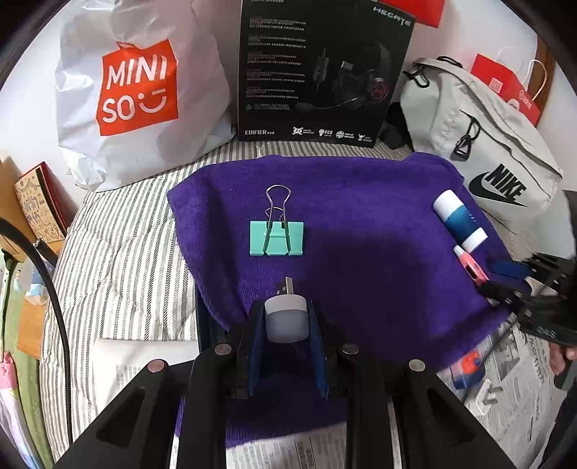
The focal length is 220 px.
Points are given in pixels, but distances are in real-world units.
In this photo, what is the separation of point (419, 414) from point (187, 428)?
0.064 m

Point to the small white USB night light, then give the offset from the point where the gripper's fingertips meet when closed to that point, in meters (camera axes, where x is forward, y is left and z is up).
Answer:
[286, 318], offset (-0.023, -0.001, 0.001)

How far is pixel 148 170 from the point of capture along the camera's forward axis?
0.210 metres

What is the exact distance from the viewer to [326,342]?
0.269 ft

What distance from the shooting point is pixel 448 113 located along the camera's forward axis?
0.200m

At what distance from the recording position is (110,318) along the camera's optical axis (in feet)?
0.442

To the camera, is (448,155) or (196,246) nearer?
(196,246)

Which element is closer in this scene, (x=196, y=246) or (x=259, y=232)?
(x=196, y=246)

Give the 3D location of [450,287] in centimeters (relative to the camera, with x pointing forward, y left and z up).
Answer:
(17.2, -16.4, -3.6)

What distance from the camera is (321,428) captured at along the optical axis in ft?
0.360

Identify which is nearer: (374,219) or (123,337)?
(123,337)

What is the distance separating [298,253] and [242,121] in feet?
0.642

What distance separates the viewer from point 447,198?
20.2 cm

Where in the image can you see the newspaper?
(519, 379)

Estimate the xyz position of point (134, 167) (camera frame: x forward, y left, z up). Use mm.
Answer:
(194, 170, 94)

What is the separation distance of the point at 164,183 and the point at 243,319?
18.7 cm

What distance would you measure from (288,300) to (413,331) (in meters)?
0.115

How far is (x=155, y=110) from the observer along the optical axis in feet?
0.472

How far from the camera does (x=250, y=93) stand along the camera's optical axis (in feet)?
0.710
